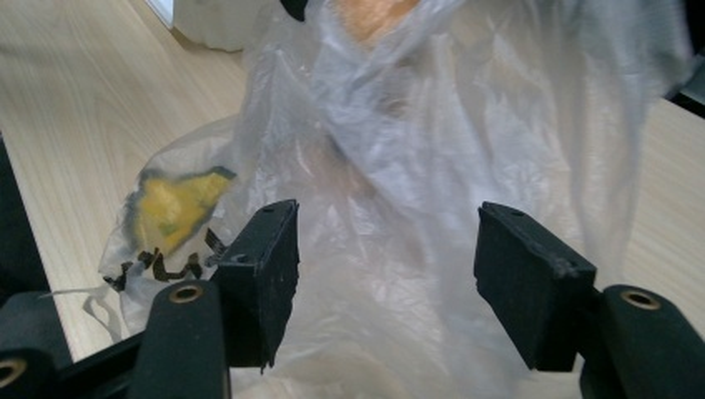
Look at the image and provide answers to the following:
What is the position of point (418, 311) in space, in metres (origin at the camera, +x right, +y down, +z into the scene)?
(0.038, 0.065, 0.210)

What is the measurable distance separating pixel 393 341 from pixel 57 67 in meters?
0.39

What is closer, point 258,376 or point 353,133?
point 258,376

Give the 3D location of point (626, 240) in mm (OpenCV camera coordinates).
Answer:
(206, 31, 270)

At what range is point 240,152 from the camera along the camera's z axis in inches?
10.14

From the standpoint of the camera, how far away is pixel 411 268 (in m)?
0.23

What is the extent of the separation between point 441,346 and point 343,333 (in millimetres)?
54

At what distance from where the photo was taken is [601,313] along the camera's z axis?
64 millimetres

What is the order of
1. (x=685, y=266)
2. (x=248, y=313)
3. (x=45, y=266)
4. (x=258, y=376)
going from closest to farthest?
(x=248, y=313), (x=258, y=376), (x=45, y=266), (x=685, y=266)

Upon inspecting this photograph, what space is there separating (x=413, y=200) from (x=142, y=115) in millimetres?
241

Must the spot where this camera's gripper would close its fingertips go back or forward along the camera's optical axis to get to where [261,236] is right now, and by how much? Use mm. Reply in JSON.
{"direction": "back", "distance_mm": 33}

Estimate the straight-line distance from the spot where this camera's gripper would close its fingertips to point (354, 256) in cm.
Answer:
12.1

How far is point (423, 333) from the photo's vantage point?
0.20m

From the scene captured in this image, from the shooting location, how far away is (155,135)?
29.4cm

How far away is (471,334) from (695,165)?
31.7cm

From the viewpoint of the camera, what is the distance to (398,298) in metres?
0.21

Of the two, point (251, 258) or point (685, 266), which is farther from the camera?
point (685, 266)

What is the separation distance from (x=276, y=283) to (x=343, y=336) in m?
0.14

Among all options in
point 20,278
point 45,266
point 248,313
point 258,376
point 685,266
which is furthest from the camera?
point 20,278

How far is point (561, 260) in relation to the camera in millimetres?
70

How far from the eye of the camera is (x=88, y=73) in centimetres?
33.7

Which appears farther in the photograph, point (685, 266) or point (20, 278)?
point (20, 278)

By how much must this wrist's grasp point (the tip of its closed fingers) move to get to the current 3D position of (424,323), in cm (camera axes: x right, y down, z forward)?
(3.3, 6.4, 9.3)

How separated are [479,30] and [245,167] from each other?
28.1 cm

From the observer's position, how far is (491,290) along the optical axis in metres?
0.09

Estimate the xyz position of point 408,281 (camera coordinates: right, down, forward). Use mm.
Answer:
(34, 51, 222)

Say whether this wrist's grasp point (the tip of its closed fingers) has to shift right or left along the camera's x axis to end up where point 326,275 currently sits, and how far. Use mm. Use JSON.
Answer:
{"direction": "left", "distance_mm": 24}
